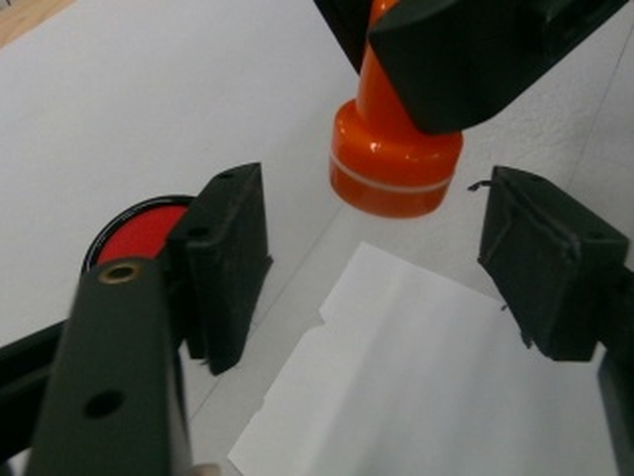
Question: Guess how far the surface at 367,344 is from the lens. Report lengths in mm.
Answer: roughly 171 millimeters

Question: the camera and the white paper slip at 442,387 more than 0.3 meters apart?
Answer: no

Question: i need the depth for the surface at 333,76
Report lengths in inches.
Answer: roughly 10.4 inches

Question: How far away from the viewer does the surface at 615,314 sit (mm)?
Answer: roughly 71 millimeters

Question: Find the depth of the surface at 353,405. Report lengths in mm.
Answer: roughly 158 millimeters

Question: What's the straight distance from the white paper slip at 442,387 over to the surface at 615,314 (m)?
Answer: roughly 0.096 meters

